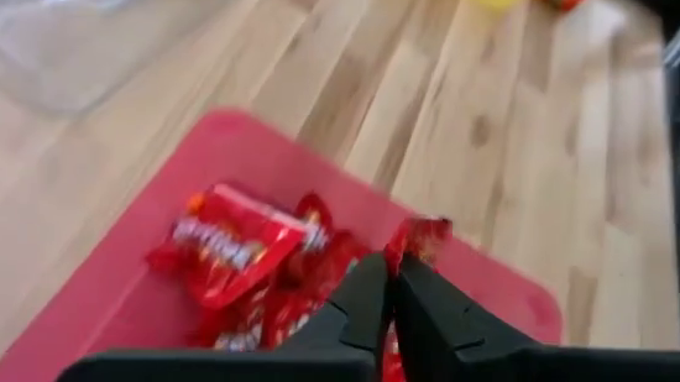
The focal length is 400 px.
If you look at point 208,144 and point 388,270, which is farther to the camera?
point 208,144

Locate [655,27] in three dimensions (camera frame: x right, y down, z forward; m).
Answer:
(0.486, -0.251, 0.597)

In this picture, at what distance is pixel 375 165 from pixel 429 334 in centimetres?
27.0

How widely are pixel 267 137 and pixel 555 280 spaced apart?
27.6 centimetres

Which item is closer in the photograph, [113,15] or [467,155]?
[113,15]

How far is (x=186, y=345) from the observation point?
23.7 cm

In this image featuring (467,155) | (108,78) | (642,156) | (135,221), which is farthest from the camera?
(642,156)

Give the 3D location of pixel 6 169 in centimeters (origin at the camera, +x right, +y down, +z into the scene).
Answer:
(-20.3, -1.3, 25.0)

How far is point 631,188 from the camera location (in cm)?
42.6

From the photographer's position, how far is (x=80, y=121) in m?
0.275

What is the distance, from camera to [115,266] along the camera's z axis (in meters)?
0.242

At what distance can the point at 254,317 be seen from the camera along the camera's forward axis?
0.726 ft

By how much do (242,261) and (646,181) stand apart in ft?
1.503

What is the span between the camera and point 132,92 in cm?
29.6

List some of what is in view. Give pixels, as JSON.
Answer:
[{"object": "red candy", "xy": [418, 239]}]

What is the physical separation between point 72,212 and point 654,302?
0.493 m

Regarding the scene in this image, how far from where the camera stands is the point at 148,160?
0.914 ft

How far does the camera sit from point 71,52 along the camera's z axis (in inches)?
11.54
